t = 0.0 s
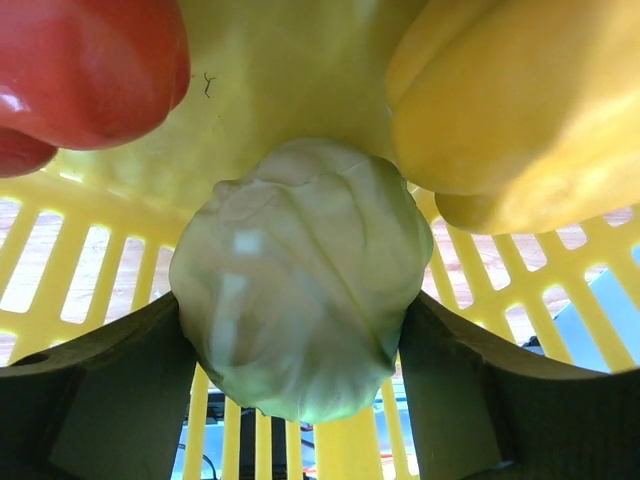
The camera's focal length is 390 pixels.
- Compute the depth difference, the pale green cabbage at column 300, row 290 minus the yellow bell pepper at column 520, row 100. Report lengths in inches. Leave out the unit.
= 1.0
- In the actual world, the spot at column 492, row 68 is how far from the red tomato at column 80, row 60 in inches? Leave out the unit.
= 3.1
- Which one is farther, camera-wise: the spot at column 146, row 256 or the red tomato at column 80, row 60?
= spot at column 146, row 256
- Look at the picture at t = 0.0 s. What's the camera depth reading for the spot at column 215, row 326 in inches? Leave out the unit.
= 4.1
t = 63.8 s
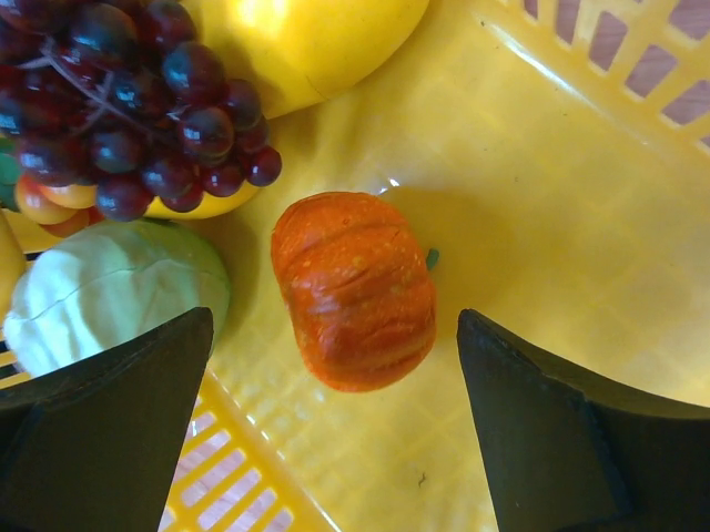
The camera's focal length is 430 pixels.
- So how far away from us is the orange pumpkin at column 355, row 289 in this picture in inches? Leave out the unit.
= 5.5
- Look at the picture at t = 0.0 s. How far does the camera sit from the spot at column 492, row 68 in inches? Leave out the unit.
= 3.1
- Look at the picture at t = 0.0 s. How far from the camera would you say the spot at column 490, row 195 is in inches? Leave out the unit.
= 3.8
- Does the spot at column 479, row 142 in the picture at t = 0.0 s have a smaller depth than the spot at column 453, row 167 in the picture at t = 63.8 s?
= Yes.
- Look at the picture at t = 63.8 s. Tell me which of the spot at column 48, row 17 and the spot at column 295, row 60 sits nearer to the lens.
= spot at column 48, row 17
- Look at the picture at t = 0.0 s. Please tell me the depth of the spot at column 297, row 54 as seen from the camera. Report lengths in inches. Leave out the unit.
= 5.0
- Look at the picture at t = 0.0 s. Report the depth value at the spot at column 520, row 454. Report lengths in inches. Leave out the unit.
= 2.4
